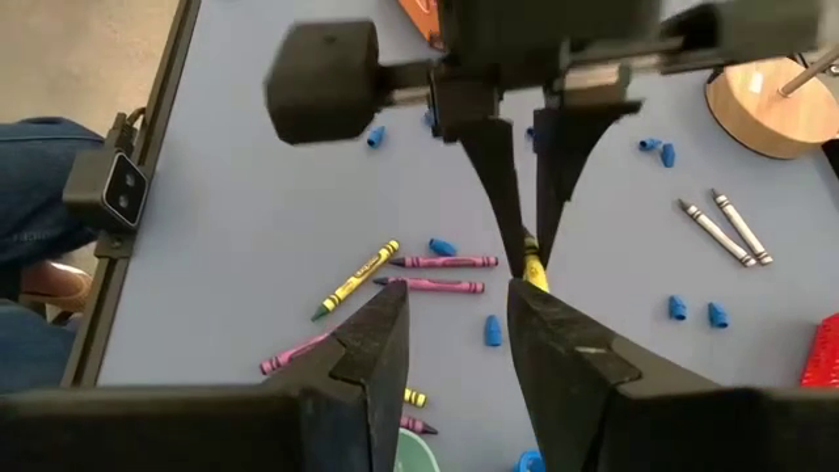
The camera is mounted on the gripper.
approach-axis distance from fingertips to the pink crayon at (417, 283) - 214 mm
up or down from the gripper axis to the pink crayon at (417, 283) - down
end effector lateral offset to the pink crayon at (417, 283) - left by 12 mm
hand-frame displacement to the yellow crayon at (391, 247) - left by 34 mm, down by 79 mm, forward by 232 mm
